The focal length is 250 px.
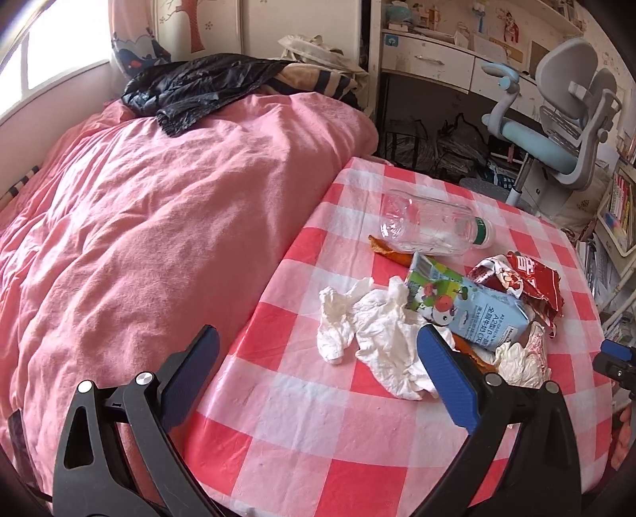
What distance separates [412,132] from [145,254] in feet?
4.74

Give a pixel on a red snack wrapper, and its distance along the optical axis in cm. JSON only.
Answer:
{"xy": [524, 282], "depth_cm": 17.0}

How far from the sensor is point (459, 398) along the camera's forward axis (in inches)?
2.56

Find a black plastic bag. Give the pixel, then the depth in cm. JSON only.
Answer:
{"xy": [198, 87], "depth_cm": 50.7}

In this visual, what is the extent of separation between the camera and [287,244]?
264 mm

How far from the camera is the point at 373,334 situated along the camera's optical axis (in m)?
0.17

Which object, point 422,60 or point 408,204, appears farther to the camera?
point 422,60

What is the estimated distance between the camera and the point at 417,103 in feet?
4.07

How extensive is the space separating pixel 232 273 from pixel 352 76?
0.89 m

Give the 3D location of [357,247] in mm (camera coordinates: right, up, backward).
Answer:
(46, 12, -267)

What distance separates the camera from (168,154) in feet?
1.01

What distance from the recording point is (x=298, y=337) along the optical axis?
0.630ft

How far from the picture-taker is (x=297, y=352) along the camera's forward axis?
0.18 meters

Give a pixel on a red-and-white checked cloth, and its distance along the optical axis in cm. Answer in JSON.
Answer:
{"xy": [301, 429], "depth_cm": 14.1}

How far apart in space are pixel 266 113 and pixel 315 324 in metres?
0.45

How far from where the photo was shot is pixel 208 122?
410 millimetres

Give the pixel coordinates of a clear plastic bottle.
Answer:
(433, 226)

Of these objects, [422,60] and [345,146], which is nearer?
[345,146]

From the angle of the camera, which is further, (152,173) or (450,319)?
(152,173)

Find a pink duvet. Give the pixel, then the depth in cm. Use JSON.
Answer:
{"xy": [151, 222], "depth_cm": 20.6}

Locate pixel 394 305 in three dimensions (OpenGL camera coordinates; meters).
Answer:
(0.058, -0.034, -0.172)

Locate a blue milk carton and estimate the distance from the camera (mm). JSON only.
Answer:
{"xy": [472, 310], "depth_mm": 171}

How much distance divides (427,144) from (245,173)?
4.207ft
